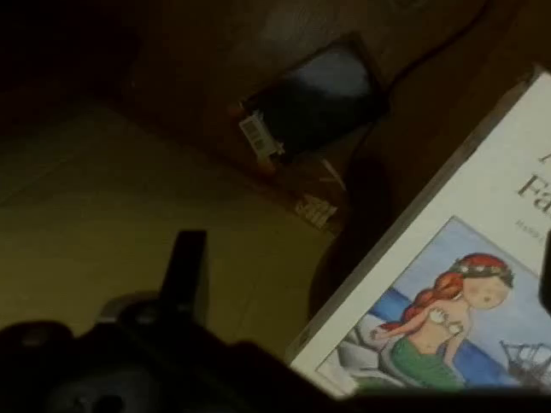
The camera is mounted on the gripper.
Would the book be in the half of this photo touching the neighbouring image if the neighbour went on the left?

no

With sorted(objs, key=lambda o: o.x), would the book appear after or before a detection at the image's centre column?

after

